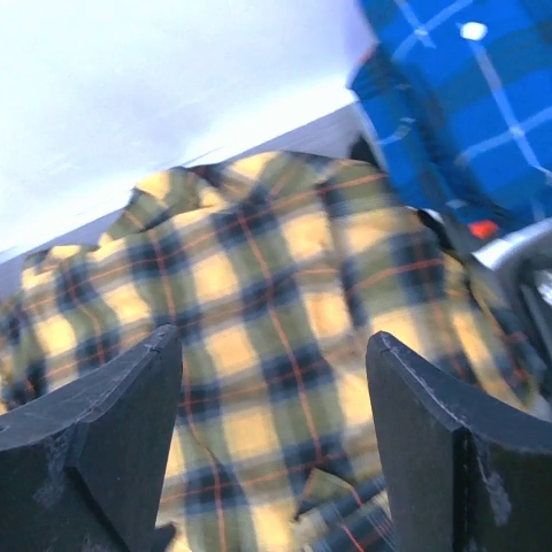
1. Please tell me the depth of the plaid cloth seen at <530, 117> as seen from the camera. (Unit: cm) Round it.
36 cm.
2. Forward gap along the approach axis between gripper tips and the white button seen at <473, 29>, in cm? Round it.
32 cm.
3. how much do we shift the wrist sideways to center the fingers on the plaid cloth seen at <530, 117>
(Unit: cm) Round it.
19 cm to the right.
4. My fingers vs the white button seen at <473, 29>: how far apart, left to right, in cm? Round it.
15 cm to the right.
